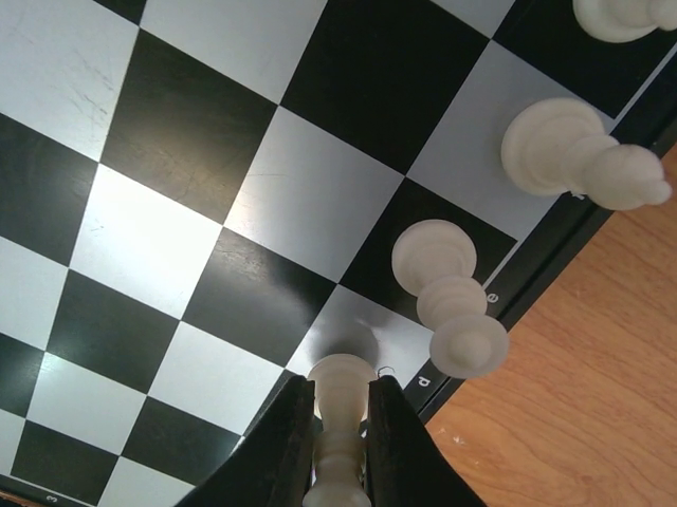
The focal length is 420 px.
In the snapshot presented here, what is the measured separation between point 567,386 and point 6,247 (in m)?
0.170

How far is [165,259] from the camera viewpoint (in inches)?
4.12

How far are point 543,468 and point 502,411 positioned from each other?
0.034 meters

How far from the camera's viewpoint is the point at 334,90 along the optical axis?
8.6cm

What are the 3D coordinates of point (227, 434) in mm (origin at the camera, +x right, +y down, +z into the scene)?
(-35, 57, 130)

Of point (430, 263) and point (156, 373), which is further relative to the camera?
point (156, 373)

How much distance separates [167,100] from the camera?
8.9 centimetres

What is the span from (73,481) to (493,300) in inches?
6.06

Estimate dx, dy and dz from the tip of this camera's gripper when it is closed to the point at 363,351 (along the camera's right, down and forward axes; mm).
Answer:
(6, -7, 18)

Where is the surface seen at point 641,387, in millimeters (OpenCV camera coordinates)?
(99, 44, 135)

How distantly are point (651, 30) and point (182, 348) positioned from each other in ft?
0.420

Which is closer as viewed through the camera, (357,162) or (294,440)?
(294,440)

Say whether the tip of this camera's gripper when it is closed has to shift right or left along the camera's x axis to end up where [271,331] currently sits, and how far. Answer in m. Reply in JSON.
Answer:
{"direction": "left", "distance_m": 0.019}

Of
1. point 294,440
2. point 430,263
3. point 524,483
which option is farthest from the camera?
point 524,483

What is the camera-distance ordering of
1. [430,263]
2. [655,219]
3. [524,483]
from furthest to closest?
[524,483], [655,219], [430,263]

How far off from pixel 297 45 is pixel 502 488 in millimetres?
168

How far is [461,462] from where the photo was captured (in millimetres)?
153

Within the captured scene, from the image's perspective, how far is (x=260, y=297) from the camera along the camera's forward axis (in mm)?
108

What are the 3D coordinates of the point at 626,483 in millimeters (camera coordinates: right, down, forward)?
(107, 86, 153)

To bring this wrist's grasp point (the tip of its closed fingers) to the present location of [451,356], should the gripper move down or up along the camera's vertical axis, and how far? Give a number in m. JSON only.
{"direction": "up", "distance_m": 0.017}

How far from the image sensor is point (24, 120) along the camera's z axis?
3.62 inches

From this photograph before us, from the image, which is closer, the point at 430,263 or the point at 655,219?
the point at 430,263

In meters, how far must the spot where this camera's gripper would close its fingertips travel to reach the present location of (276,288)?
0.032

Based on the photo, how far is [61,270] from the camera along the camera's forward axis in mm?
108

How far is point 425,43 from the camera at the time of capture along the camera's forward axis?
3.22 inches

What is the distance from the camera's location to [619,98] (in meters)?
0.084

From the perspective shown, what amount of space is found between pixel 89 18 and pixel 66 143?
0.028 m
